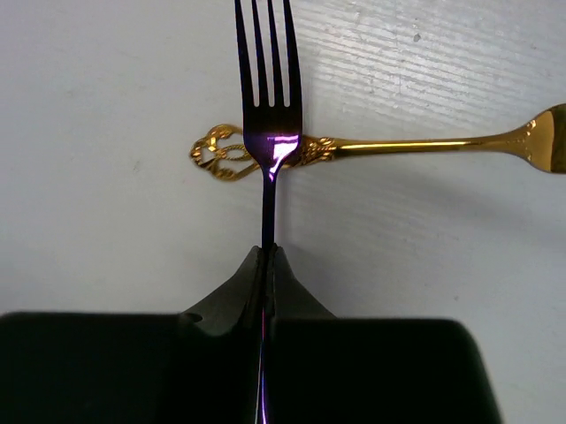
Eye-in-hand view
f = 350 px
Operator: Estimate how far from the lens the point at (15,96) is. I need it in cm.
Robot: ~17.7 centimeters
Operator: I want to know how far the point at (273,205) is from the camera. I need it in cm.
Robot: ~14.8 centimeters
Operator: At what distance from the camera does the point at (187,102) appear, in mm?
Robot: ~158 millimeters
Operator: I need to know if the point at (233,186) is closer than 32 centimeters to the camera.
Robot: yes
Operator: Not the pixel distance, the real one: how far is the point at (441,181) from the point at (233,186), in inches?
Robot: ~3.6 inches
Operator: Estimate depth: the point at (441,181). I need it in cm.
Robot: ~14.3 centimeters
